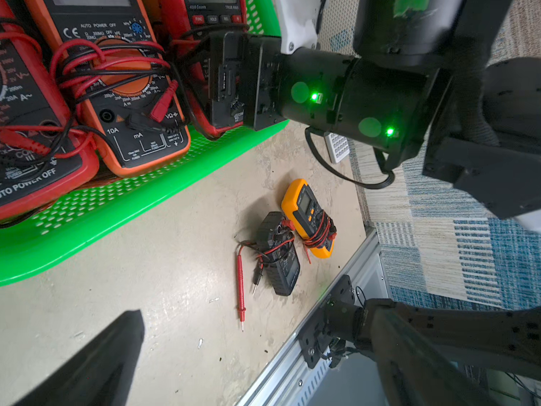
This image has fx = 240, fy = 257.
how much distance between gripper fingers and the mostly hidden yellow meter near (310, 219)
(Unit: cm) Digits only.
33.6

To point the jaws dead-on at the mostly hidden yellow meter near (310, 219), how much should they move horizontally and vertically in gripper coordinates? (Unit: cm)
8.8 right and 15.1 down

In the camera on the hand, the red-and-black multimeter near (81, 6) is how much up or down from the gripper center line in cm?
11.7 up

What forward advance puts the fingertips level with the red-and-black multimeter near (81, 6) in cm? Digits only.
15.2

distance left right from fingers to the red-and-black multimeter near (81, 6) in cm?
13.0 left

